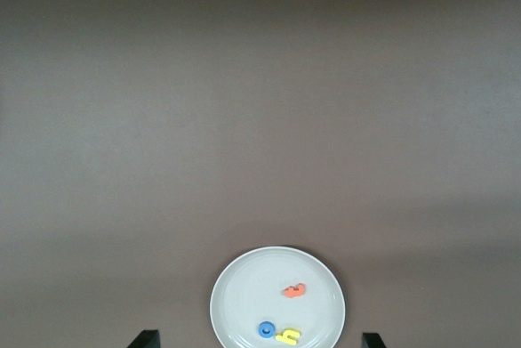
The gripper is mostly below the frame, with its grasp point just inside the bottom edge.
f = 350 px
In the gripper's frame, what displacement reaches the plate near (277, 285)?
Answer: right 0.001 meters, down 0.087 meters, forward 0.348 meters
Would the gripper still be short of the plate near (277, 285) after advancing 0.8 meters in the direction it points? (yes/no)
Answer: no
